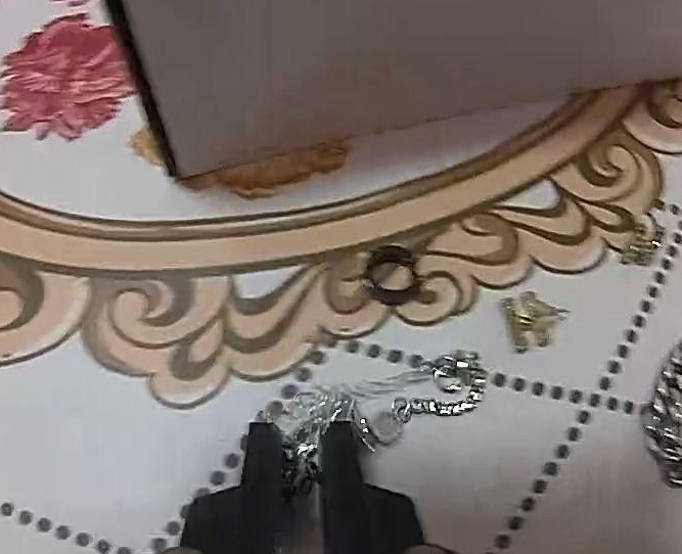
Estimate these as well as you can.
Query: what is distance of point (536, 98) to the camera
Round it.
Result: 16cm.
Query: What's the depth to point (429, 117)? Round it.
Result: 16cm.
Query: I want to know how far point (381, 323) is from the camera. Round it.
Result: 14cm.
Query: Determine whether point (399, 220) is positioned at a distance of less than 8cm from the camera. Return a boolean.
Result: False
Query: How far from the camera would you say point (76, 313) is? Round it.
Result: 13cm.
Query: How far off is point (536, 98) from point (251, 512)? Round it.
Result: 13cm.
